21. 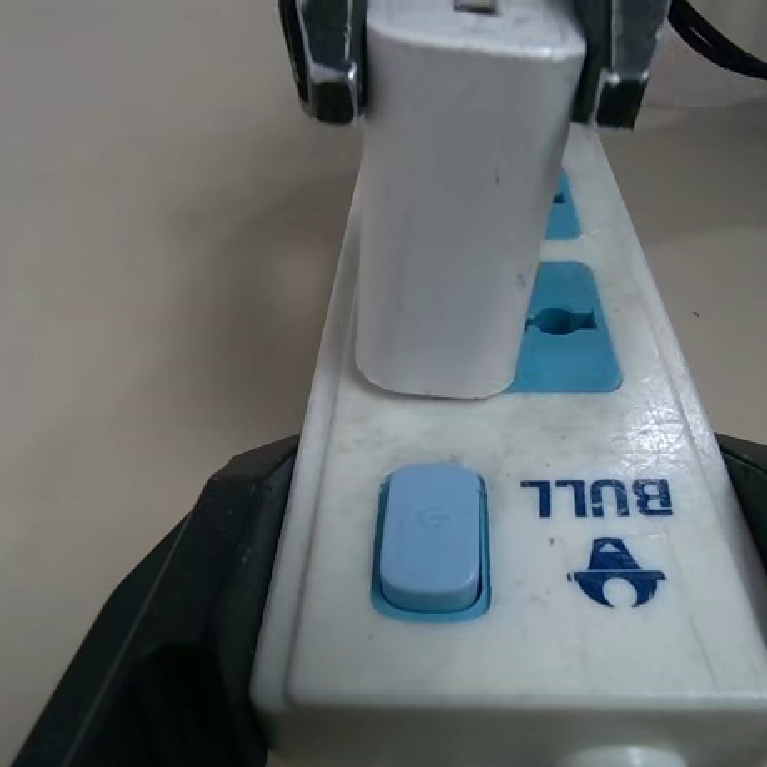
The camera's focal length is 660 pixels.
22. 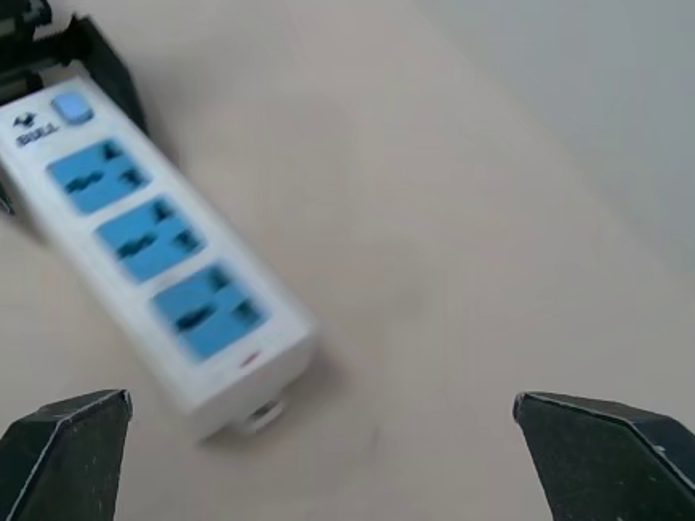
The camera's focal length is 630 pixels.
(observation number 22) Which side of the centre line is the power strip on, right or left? left
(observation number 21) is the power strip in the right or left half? right
